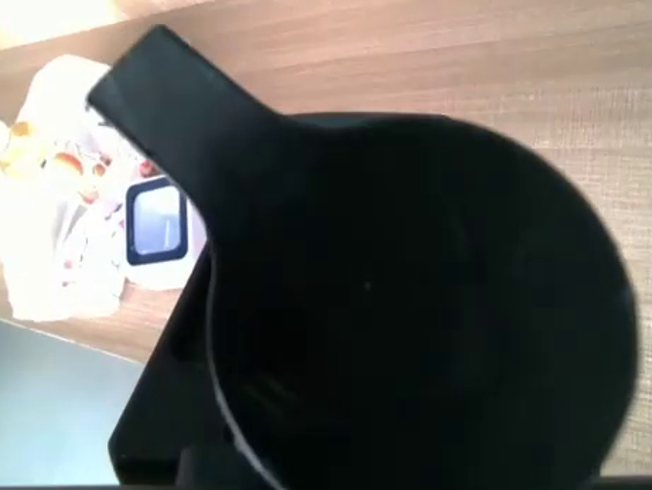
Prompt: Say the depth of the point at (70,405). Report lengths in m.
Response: Around 1.49 m.

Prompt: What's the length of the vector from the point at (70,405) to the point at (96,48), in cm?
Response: 127 cm or so.

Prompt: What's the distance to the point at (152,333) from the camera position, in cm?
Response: 50 cm or so.

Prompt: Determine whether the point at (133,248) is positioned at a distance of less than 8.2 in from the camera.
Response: No.

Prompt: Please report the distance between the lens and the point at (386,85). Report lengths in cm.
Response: It's about 48 cm away.

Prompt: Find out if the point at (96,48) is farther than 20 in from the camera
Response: Yes.

